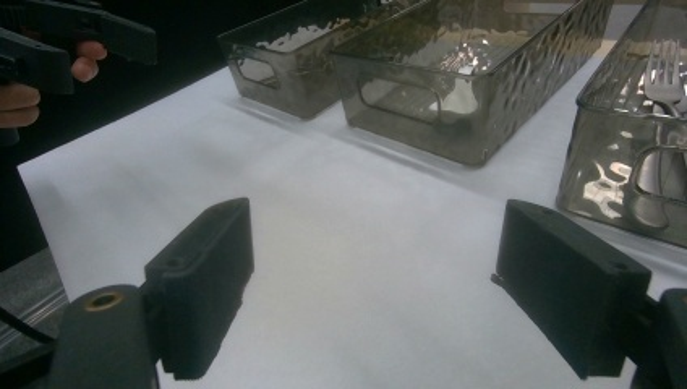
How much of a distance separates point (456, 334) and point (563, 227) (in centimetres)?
12.3

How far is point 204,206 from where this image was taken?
31.0cm

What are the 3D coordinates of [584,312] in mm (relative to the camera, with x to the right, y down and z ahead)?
(48, 23, 70)

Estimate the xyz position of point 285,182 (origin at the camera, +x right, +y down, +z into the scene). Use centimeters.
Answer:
(-5.1, -1.1, 31.3)

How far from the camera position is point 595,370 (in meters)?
0.07

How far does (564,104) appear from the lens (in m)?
0.32

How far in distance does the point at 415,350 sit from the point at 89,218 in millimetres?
322

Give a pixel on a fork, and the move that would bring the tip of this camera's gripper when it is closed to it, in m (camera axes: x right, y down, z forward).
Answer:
[665,68], offset (0.292, -0.124, 0.215)

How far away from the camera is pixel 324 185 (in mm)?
298

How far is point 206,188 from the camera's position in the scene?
32.9 centimetres

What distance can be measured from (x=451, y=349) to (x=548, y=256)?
0.391 feet

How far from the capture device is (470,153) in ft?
0.88

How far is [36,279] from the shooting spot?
1168mm

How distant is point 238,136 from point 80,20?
6.80 inches

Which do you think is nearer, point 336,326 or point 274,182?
point 336,326

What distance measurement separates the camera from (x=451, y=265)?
21.6cm

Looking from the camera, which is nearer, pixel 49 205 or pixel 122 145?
pixel 49 205

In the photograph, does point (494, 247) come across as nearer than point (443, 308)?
No
